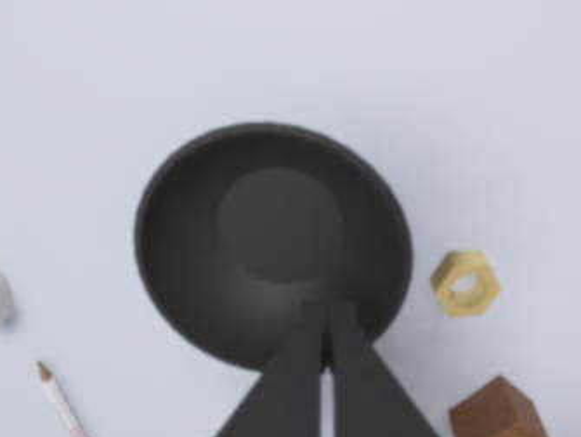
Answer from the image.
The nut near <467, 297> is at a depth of 17.5 centimetres.
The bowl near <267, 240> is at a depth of 17.6 centimetres.
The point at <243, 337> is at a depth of 17.3 centimetres.
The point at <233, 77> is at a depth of 15.6 centimetres.
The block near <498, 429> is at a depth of 17.0 centimetres.
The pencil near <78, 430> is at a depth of 24.5 centimetres.
